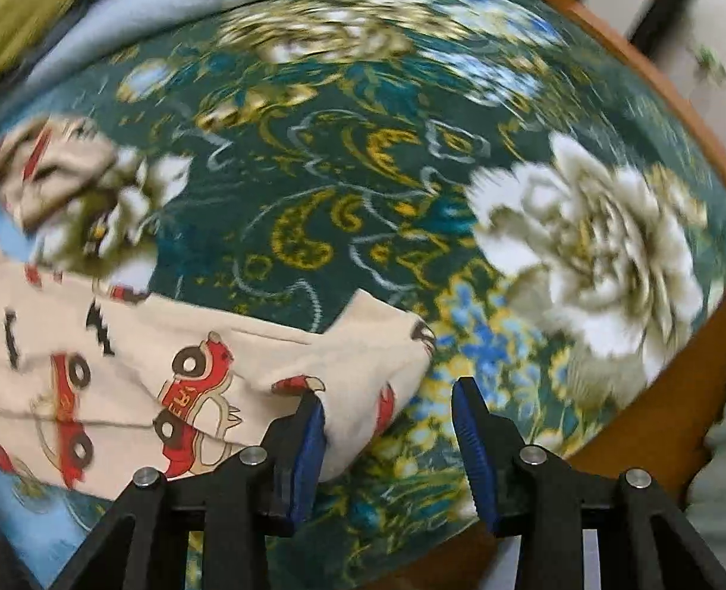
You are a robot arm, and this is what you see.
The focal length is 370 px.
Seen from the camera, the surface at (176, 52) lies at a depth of 0.313 m.
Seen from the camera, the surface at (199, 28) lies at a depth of 0.334 m.
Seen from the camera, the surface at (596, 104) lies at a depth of 0.332 m.
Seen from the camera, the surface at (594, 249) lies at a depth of 0.254 m.
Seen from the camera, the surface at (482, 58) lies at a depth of 0.342 m.
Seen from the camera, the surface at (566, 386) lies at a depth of 0.215 m.
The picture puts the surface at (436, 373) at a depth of 0.211 m.
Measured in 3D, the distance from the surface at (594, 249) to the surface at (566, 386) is 0.120 m.
